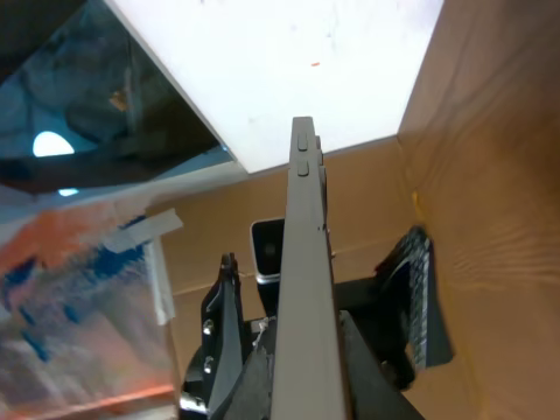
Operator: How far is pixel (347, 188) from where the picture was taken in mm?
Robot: about 837 millimetres
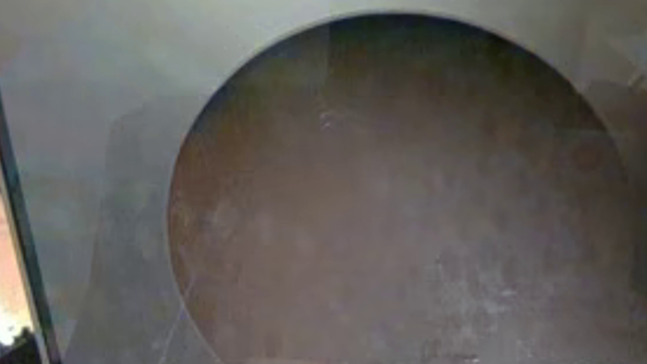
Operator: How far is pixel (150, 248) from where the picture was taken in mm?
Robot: about 81 millimetres
